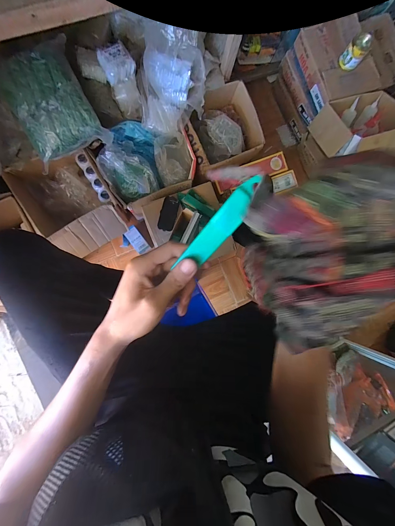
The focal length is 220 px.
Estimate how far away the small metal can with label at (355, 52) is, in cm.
84.6
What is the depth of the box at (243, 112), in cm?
86.0
